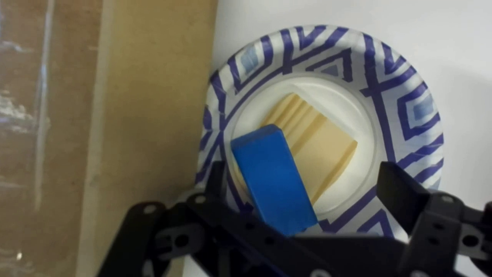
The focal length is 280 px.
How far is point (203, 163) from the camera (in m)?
0.16
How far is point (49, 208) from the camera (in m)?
0.13
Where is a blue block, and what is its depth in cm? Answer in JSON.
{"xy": [273, 176], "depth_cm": 16.5}
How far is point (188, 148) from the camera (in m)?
0.13
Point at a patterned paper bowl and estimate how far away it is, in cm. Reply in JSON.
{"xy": [417, 106], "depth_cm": 16.2}
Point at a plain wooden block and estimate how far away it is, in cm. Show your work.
Position in the image: (324, 140)
Edges: (268, 113), (339, 177)
Span in the image = √((339 − 268)² + (177 − 113)²) = 96 px
Real span ≈ 6.7 cm
Depth = focal length × real span ÷ span in the image = 280 × 6.7 ÷ 96 = 19.5 cm
